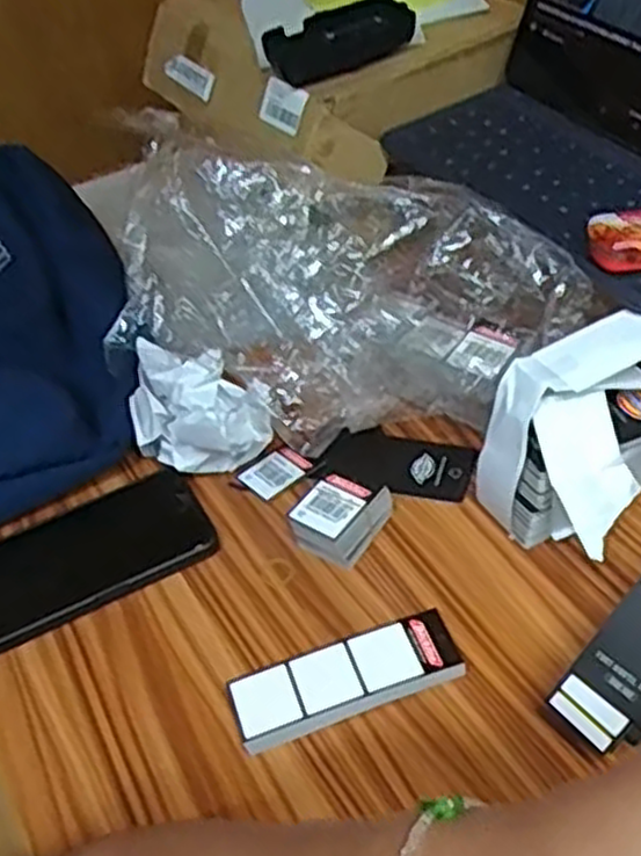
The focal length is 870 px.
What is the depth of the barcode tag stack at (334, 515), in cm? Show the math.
Endpoints: (385, 489), (330, 562)
True size ≈ 5.6 cm
Size in pixels = √((385 - 330)² + (562 - 489)²) = 91 px
Depth = focal length · true size / size in pixels = 870 · 5.6 / 91 = 53.5 cm
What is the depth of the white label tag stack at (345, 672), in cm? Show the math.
Endpoints: (235, 722), (454, 640)
True size ≈ 12.3 cm
Size in pixels = √((454 - 235)² + (722 - 640)²) = 234 px
Depth = focal length · true size / size in pixels = 870 · 12.3 / 234 = 45.7 cm
